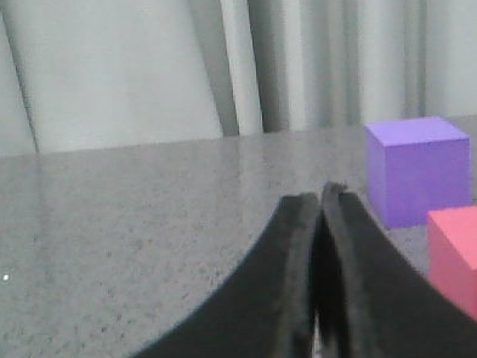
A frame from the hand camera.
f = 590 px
Prompt: The purple cube width (m)?
Response: about 0.077 m

Prompt: From the camera, how far is the purple cube (m)?
Response: about 0.406 m

